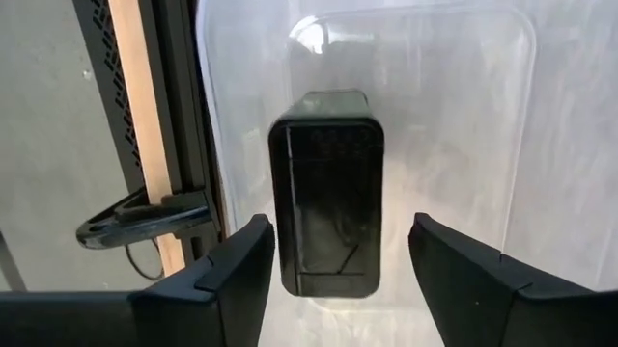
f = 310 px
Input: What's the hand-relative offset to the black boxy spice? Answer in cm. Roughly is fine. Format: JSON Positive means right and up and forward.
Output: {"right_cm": -1, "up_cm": 2, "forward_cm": -2}
